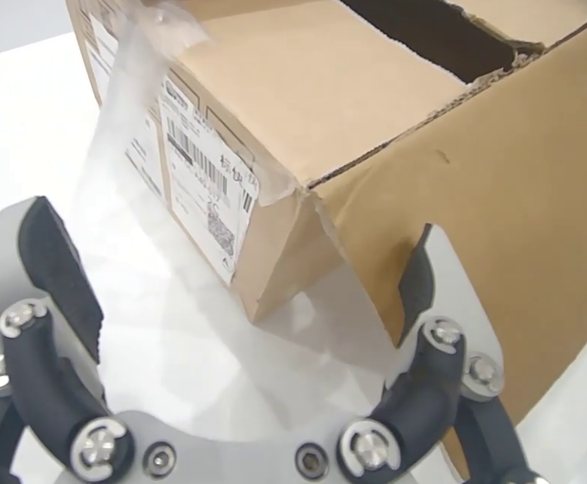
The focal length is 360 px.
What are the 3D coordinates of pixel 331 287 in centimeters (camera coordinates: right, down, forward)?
(2.9, 3.4, 28.6)

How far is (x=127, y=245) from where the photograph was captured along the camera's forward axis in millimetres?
264

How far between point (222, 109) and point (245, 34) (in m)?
0.050

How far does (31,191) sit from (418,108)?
11.43 inches

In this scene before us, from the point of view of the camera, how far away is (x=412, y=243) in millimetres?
139

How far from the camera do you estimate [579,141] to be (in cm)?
19.0

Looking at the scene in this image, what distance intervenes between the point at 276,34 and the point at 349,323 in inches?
7.86

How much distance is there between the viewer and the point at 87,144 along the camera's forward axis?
0.970ft

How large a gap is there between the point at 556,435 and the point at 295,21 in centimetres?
31.7

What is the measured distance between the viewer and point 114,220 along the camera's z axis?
0.270m

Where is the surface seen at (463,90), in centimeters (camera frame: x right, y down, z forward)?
(7.5, -6.7, 16.3)

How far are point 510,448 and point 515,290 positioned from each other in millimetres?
89

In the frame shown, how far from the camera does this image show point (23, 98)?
0.302 metres

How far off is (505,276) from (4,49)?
1.801 meters

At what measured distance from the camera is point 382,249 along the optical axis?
13.3cm

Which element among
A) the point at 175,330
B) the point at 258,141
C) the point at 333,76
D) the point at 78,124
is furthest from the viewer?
the point at 78,124

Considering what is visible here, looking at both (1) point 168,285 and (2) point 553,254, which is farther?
(1) point 168,285

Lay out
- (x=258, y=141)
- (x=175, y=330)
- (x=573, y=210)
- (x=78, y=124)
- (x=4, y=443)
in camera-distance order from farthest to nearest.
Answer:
(x=78, y=124) > (x=175, y=330) > (x=573, y=210) > (x=258, y=141) > (x=4, y=443)

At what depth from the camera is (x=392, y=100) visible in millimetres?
149

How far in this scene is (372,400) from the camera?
25.6cm

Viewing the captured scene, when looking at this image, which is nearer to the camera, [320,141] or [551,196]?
[320,141]

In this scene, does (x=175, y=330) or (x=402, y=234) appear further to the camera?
(x=175, y=330)

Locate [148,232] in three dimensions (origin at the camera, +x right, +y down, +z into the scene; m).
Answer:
(-0.114, -0.006, 0.273)
